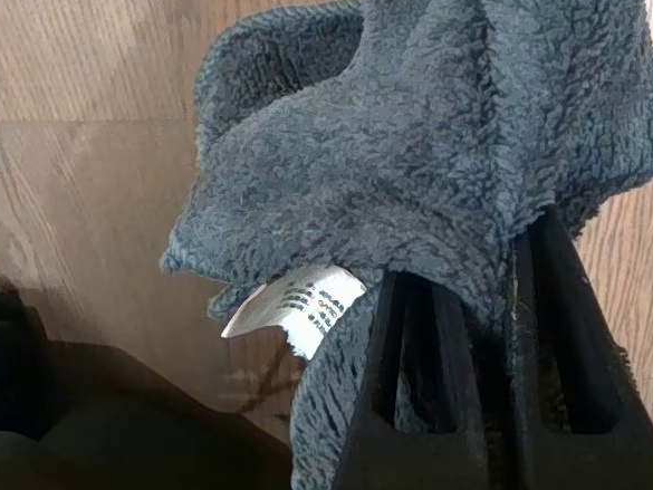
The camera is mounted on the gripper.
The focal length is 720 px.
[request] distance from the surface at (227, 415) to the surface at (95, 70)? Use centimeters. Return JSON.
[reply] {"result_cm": 28.0}
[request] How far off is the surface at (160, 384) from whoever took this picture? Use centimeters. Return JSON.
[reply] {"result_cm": 58.4}
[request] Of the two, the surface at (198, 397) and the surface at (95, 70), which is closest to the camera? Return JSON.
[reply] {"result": "surface at (95, 70)"}
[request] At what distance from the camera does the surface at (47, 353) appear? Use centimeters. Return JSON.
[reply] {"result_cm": 58.1}
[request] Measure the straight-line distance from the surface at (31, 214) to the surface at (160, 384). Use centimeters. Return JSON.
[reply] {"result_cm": 16.0}
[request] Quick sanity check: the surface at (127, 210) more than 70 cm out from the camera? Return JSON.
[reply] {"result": false}
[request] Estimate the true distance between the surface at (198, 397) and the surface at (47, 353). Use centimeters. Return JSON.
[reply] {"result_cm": 11.8}
